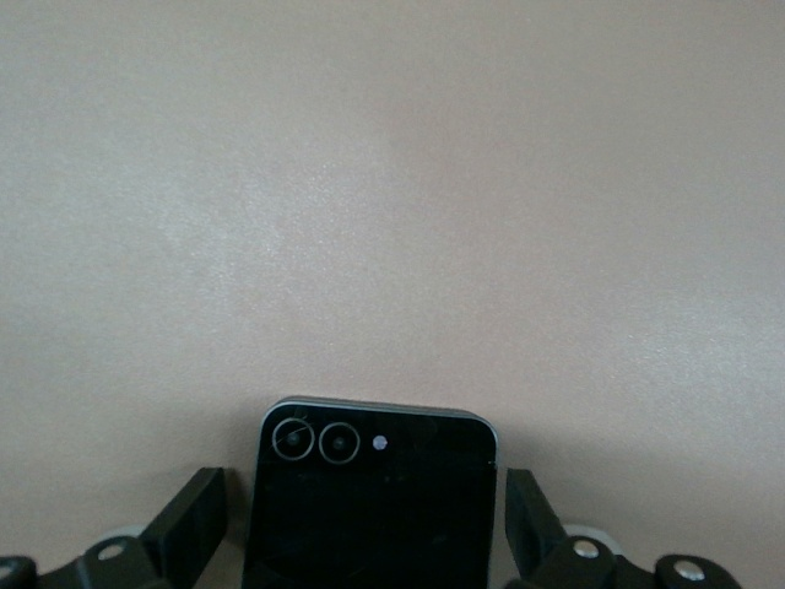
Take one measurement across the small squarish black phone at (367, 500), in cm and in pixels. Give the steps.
Actual size ≈ 7.2 cm
Opposite edges: (254, 492), (493, 509)
Size in the image = √((493 - 254)² + (509 - 492)²) = 240 px
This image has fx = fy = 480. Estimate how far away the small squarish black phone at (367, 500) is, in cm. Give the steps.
Depth = focal length · actual size / size in the image = 480 · 7.2 / 240 = 14.4 cm
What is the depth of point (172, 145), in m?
0.16
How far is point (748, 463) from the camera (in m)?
0.16
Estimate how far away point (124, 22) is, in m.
0.16
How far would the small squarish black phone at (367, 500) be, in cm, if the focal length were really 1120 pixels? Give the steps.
Depth = focal length · actual size / size in the image = 1120 · 7.2 / 240 = 33.6 cm
